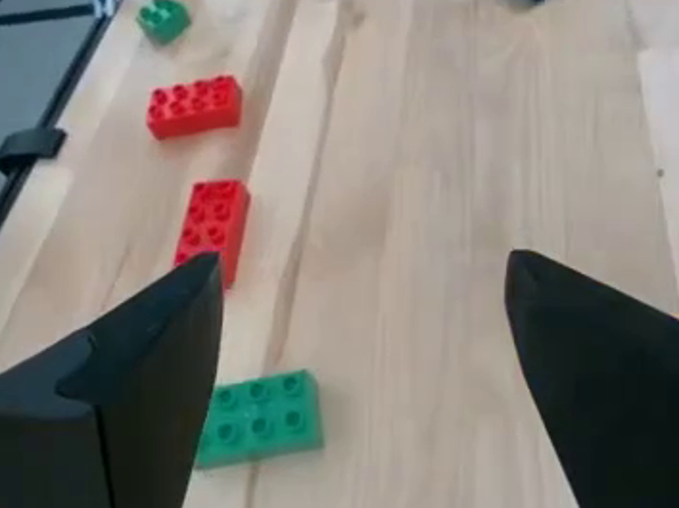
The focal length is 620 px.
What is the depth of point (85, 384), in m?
0.06
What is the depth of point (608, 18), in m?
0.39
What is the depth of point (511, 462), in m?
0.26
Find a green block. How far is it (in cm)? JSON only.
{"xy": [263, 418], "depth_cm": 27.9}
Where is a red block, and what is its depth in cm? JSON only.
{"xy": [198, 106], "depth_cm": 42.3}
